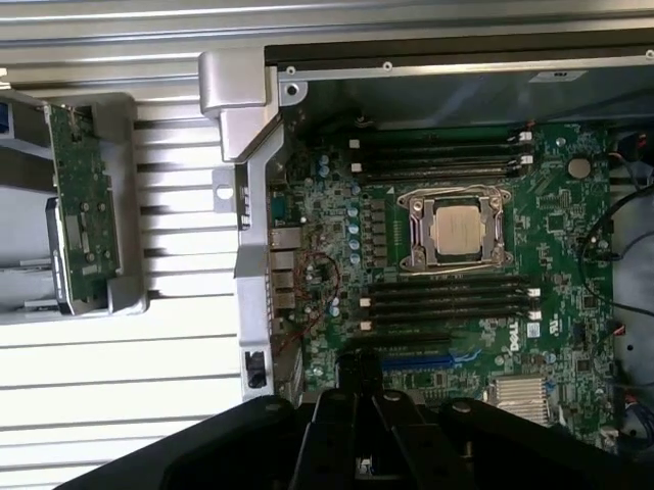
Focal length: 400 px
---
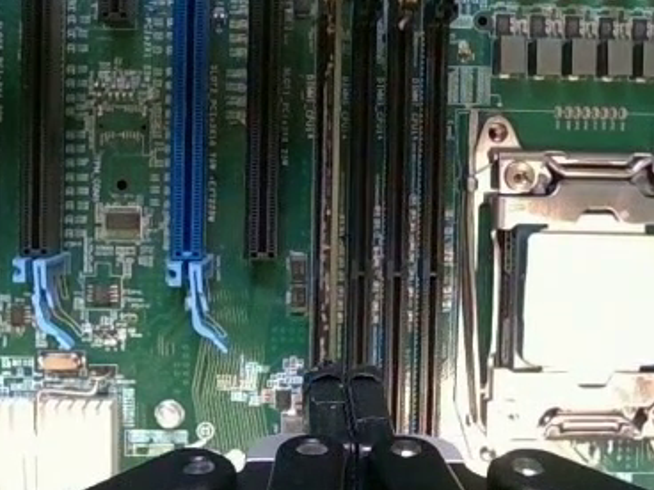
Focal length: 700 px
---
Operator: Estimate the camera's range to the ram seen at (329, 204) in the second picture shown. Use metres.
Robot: 0.200 meters.
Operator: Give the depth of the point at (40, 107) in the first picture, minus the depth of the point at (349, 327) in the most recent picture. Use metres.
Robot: 0.088 meters.
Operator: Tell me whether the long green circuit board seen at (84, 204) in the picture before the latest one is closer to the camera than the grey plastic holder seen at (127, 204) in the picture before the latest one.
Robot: Yes.
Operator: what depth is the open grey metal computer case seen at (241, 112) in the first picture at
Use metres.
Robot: 0.210 meters.
